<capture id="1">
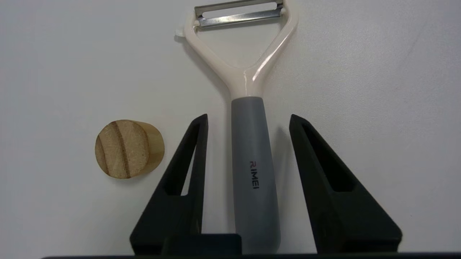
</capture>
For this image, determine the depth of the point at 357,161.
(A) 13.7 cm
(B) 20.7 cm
(A) 13.7 cm
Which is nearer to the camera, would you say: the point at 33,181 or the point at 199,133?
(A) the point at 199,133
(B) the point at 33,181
(A) the point at 199,133
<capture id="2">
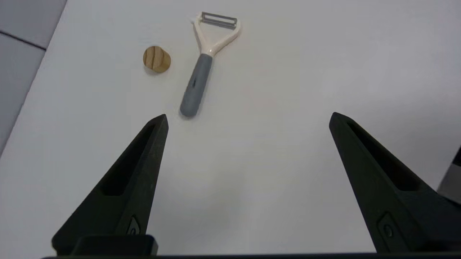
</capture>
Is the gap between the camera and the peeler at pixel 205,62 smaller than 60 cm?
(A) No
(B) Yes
(B) Yes
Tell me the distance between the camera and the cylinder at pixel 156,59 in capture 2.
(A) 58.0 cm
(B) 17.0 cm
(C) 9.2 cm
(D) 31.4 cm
(D) 31.4 cm
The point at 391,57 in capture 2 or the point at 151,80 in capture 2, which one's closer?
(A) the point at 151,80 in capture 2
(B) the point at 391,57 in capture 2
(B) the point at 391,57 in capture 2
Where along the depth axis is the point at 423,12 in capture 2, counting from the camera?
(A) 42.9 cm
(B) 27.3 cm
(B) 27.3 cm
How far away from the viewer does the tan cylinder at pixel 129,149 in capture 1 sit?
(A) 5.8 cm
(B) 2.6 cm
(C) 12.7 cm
(C) 12.7 cm
